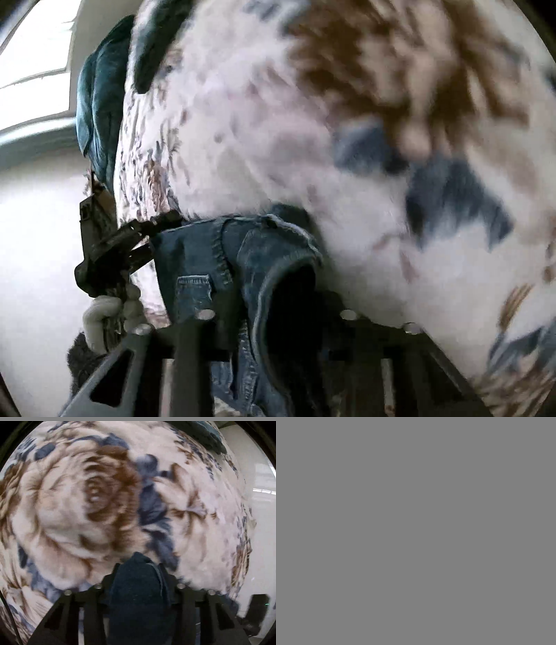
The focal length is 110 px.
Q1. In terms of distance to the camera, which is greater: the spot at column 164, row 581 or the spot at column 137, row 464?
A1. the spot at column 137, row 464

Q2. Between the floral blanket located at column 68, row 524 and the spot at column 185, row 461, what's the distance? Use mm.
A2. 214 mm

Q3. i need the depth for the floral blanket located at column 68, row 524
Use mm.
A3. 94 mm

